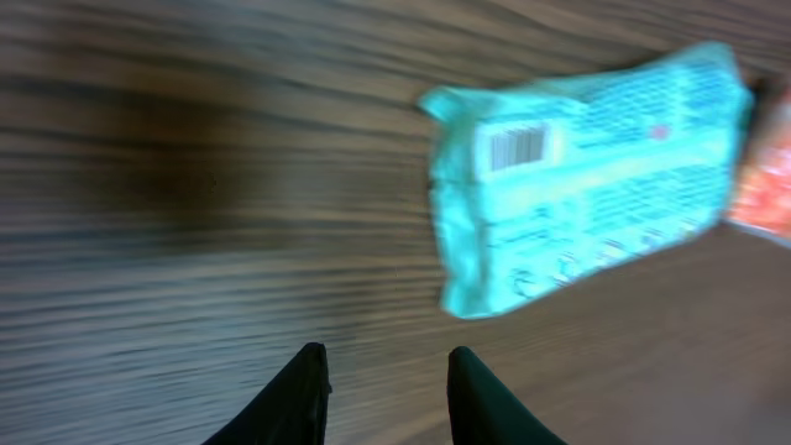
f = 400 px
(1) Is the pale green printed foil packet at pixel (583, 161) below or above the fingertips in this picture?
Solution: above
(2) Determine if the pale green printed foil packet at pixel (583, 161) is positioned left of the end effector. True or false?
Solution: false
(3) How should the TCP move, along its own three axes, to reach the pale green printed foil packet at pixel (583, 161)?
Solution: 0.065 meters to the right, then 0.033 meters up, then 0.060 meters forward
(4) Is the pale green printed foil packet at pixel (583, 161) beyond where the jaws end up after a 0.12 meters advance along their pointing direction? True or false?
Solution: false
